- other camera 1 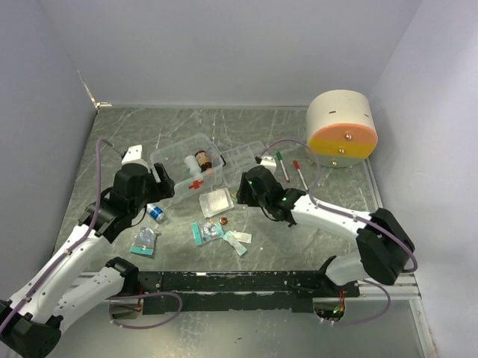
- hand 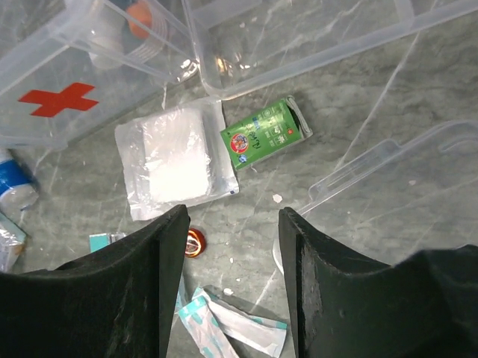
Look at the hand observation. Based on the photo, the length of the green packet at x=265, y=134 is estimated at 0.06 metres.
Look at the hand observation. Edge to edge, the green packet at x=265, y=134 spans 0.03 metres.
